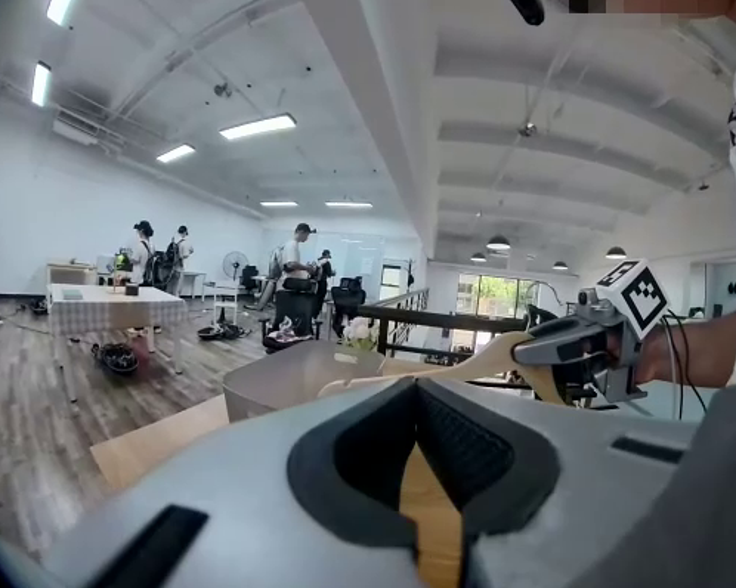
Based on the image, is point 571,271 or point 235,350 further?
point 571,271

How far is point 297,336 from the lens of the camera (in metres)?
2.333

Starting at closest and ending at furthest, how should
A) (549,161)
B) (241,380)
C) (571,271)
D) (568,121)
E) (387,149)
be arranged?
(241,380)
(387,149)
(568,121)
(549,161)
(571,271)

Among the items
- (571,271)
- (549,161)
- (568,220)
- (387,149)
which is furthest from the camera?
(571,271)

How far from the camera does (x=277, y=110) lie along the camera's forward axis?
2806 mm

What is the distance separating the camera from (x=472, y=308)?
17.350ft

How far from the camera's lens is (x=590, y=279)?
4441mm

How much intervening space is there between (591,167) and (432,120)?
10.728 ft

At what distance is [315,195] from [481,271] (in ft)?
16.409

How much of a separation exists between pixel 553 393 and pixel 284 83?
384.6cm

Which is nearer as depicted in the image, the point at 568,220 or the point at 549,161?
the point at 549,161

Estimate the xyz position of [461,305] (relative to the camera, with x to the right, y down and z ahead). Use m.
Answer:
(2.374, 0.314, 5.359)

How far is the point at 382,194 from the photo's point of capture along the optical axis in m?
5.533

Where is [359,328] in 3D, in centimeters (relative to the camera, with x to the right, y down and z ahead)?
(-3.0, 12.4, 80.2)

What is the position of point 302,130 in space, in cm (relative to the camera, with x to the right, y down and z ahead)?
(-125.9, -280.4, 333.4)

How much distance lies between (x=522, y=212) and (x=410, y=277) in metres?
3.416

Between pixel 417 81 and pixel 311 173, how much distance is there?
415.8 cm

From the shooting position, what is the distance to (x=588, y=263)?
176.85 inches

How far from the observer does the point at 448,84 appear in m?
1.988

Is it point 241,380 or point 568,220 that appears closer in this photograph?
point 241,380

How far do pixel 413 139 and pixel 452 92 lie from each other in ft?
5.085

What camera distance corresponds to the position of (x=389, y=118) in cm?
108.9

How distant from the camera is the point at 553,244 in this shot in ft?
16.057
